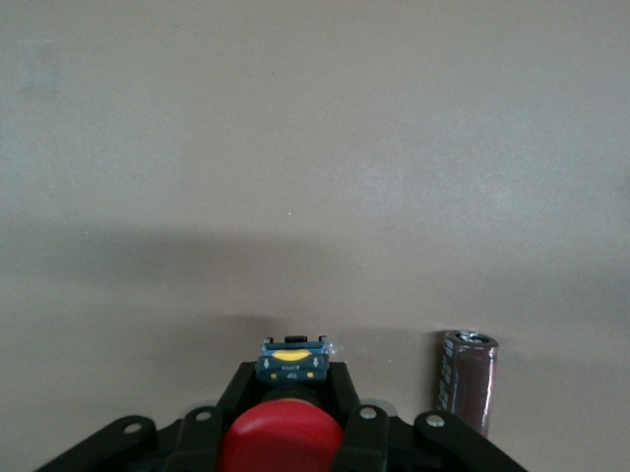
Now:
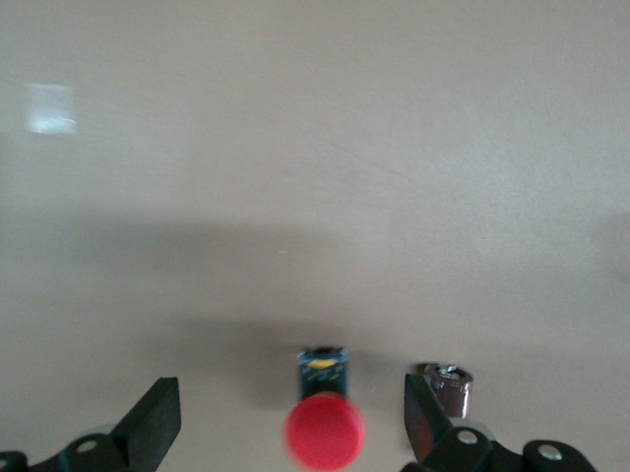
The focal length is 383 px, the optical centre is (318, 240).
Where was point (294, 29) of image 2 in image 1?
out of view
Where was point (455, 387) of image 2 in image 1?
[479, 352]
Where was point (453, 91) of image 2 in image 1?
[467, 39]
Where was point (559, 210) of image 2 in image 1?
[583, 163]
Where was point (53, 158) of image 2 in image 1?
[47, 119]
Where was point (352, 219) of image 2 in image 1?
[364, 177]
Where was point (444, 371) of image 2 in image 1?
[466, 337]
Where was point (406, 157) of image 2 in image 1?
[419, 109]
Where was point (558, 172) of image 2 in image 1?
[581, 122]
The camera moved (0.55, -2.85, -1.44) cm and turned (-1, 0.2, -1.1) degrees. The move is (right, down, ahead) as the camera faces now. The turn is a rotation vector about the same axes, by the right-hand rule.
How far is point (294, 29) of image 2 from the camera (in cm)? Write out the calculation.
Same point in image 1: out of view, so can't triangulate
Depth by eye ≈ 23.3 cm
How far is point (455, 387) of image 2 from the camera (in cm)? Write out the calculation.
Same point in image 1: (479, 352)
Lens distortion: small
Without the rotation = (479, 352) rotated by (1, -0.2, 1.1) degrees = (475, 348)
Parallax in y = 348 - 387 = -39 px
Pixels from centre = 348 - 240 = 108 px
Depth = (focal length × move down - pixels from centre × move ahead) / parallax = (383 × (-2.85) - 108 × (-1.44)) / (-39) = (-1091.55 - (-155.52)) / (-39) = -936.03 / (-39) = 24.0 cm
